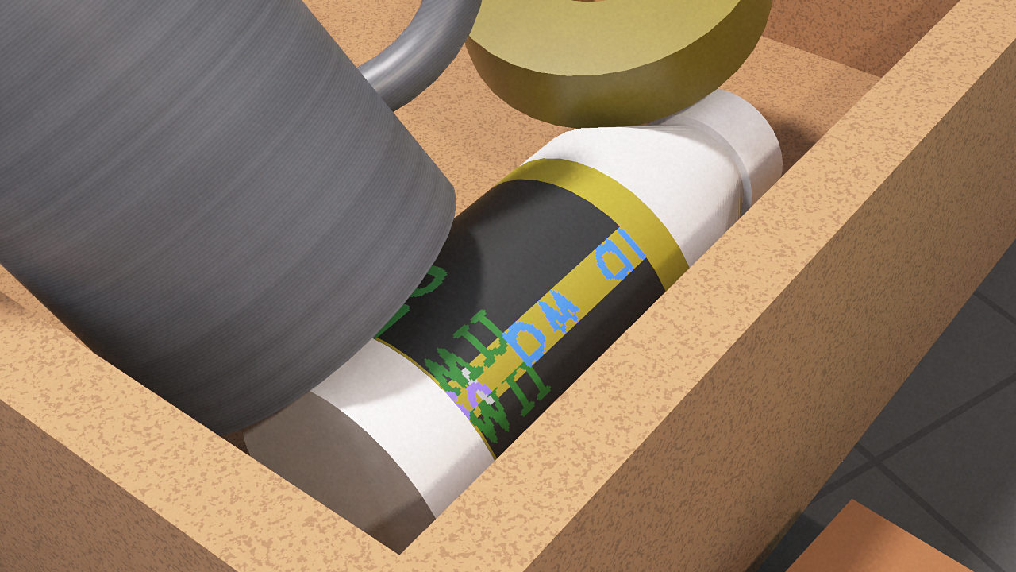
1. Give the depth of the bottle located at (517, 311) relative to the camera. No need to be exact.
0.23 metres
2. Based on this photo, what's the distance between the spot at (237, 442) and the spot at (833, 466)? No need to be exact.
0.12 metres
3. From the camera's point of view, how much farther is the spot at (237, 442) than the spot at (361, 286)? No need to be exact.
0.07 metres
